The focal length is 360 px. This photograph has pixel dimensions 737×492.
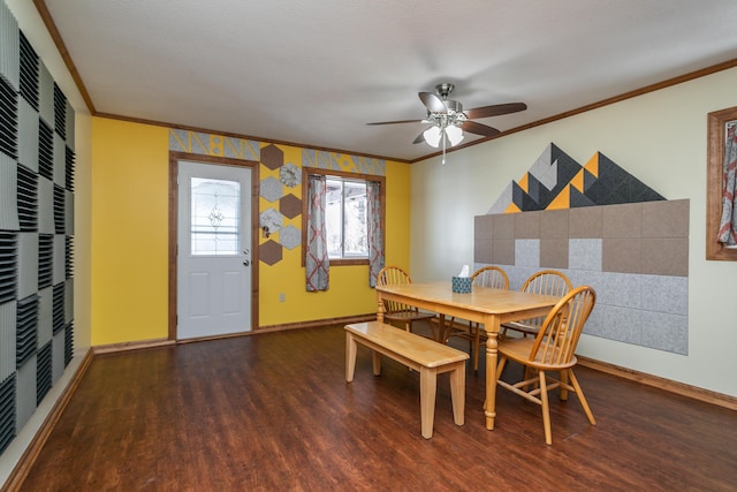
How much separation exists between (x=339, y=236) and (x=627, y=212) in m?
3.41

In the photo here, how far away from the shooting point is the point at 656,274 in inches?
116

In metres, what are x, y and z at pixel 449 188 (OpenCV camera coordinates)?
(1.11, -0.79, 5.00)

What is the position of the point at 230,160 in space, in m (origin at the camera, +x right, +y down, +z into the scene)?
(-1.63, -1.01, 4.32)

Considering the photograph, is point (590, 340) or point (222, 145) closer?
point (590, 340)

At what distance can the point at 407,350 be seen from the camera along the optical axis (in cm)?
236

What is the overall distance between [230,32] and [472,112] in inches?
67.6

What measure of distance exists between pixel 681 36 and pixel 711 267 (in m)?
1.61

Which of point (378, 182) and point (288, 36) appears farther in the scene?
point (378, 182)

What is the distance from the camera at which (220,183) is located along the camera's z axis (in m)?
4.30

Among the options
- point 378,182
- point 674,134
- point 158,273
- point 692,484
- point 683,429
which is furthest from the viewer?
point 378,182

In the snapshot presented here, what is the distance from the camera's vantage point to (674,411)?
8.06 ft

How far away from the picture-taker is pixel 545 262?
3.77m

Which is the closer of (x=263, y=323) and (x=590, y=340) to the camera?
(x=590, y=340)

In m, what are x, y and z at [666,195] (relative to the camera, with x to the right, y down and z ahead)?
(2.37, -0.40, 2.90)

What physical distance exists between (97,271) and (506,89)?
4243 mm

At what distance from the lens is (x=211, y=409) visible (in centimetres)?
247

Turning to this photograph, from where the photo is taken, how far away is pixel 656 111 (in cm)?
296

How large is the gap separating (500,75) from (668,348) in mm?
2508

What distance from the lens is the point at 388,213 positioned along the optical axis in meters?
5.58

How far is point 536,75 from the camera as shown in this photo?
2814 millimetres

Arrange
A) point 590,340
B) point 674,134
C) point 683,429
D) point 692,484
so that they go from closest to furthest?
point 692,484
point 683,429
point 674,134
point 590,340

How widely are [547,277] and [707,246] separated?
120cm
